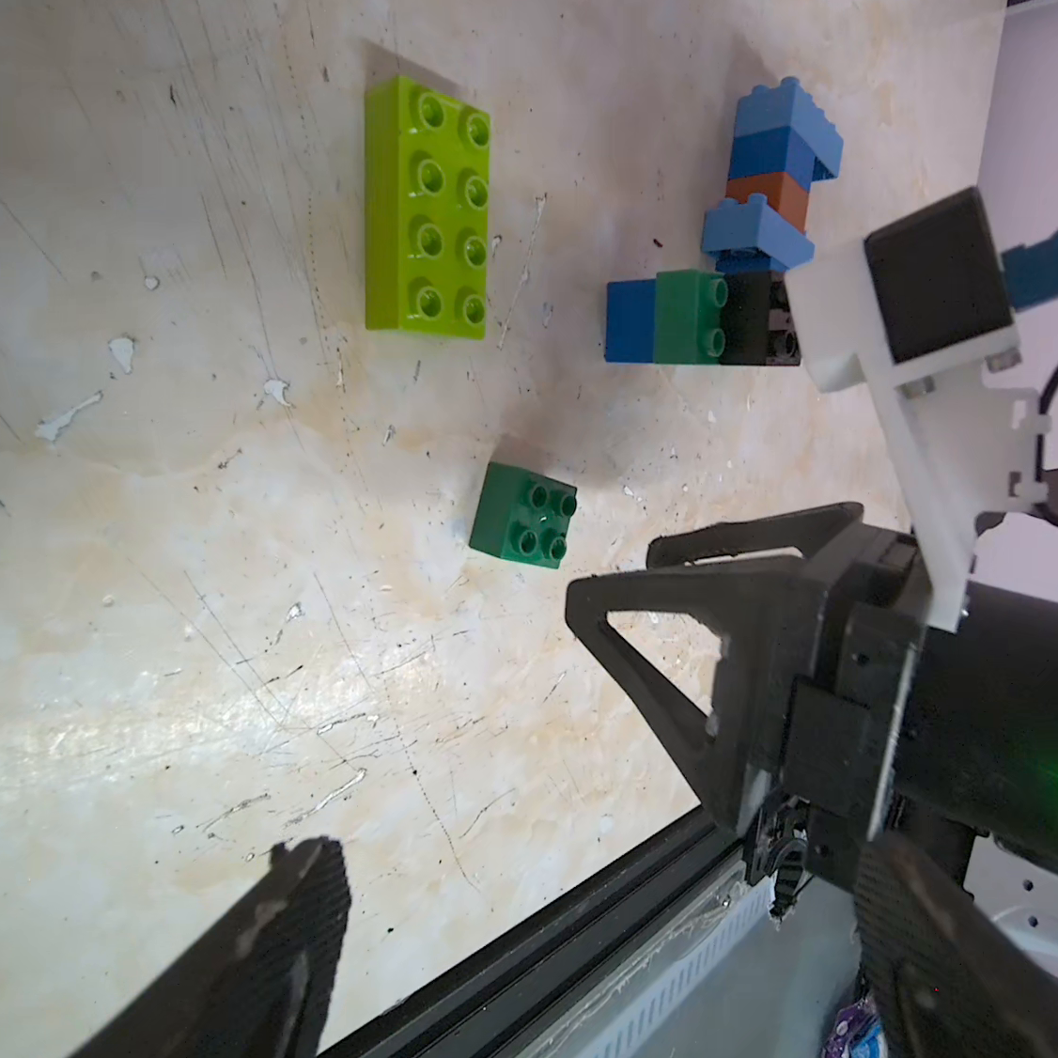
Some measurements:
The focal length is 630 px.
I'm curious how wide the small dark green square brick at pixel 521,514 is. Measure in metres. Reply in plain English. A grasp on the small dark green square brick at pixel 521,514 requires a jaw opening of about 0.035 m.
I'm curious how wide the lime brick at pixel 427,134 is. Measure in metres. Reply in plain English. A grasp on the lime brick at pixel 427,134 requires a jaw opening of about 0.034 m.
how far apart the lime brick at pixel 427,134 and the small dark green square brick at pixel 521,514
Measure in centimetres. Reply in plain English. The small dark green square brick at pixel 521,514 lies at a distance from the lime brick at pixel 427,134 of about 11.4 cm.
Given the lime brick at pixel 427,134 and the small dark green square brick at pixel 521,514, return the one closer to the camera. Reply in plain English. From the camera's viewpoint, the closer of the lime brick at pixel 427,134 and the small dark green square brick at pixel 521,514 is the lime brick.
